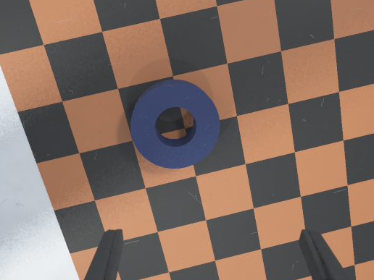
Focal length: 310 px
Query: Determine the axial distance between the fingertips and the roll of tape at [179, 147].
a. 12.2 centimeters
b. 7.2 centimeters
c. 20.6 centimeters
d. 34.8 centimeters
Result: a
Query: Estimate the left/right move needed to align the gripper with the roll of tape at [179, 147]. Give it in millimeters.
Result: 14 millimeters to the left.
